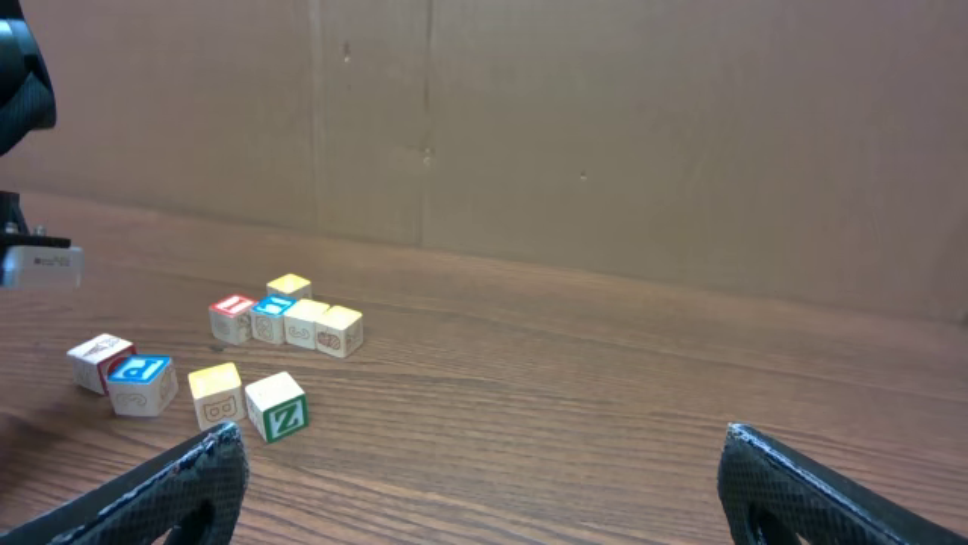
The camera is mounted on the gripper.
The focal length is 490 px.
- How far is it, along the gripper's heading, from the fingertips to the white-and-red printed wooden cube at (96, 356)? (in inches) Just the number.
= 8.6
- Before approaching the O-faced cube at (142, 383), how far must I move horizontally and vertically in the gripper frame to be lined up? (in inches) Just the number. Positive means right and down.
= [-9.0, 5.3]
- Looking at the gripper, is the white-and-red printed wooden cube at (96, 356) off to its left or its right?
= left
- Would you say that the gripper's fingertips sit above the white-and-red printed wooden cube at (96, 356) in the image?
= no
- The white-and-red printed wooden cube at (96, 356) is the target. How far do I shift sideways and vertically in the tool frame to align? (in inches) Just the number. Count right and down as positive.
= [-11.0, 5.1]
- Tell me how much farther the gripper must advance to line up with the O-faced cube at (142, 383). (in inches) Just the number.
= 7.7
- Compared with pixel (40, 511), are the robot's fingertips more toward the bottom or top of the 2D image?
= top
